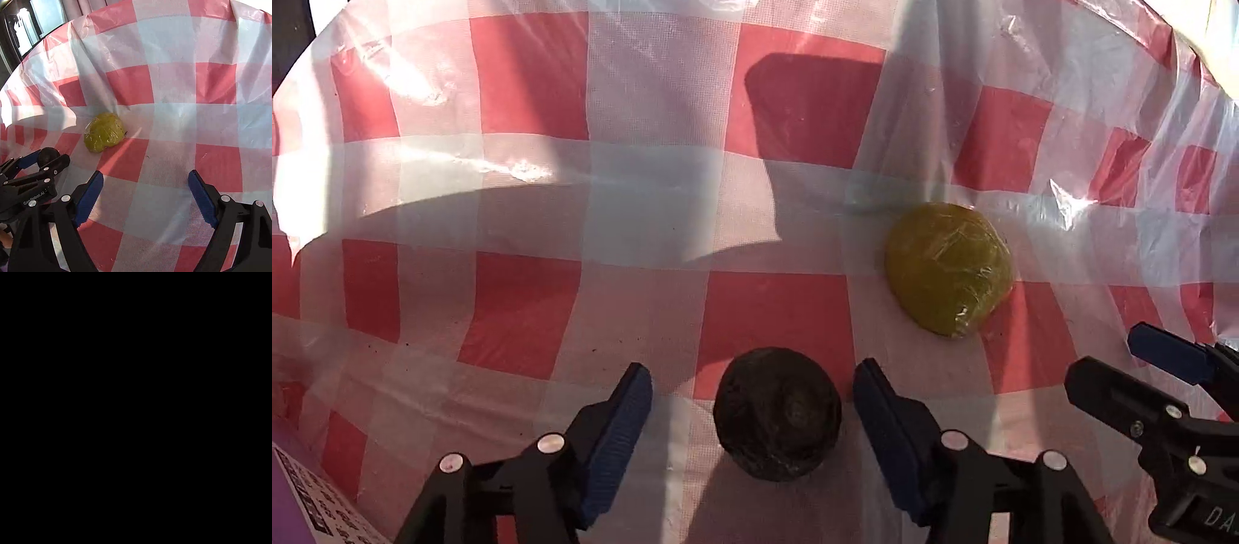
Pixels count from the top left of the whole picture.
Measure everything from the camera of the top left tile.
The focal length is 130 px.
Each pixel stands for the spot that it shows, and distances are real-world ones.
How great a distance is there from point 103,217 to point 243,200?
0.476 feet

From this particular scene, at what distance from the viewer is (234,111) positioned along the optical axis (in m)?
0.126

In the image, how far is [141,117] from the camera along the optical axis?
178mm

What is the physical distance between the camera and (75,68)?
15.2 cm

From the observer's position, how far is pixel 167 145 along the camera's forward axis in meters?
0.147

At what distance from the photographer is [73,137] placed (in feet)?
0.664

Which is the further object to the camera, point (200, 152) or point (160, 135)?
point (160, 135)

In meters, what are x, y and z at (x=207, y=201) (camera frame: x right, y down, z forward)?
(0.047, 0.044, 0.068)

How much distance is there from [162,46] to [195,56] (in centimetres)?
3.8

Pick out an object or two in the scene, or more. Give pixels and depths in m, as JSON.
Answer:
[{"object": "yellow-green fruit", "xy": [103, 131], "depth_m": 0.157}, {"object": "cloth", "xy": [208, 94], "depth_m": 0.137}, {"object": "dark fruit", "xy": [48, 157], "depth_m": 0.158}]

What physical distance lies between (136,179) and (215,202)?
3.31 inches

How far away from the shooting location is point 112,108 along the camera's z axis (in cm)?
19.2

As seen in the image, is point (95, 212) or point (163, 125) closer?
point (95, 212)

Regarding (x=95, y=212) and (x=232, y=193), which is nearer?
(x=232, y=193)

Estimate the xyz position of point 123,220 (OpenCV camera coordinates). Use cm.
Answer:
(-1.4, 8.2, 10.7)

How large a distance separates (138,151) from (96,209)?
8.4cm

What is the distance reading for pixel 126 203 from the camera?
11.7cm

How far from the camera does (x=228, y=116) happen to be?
131 millimetres
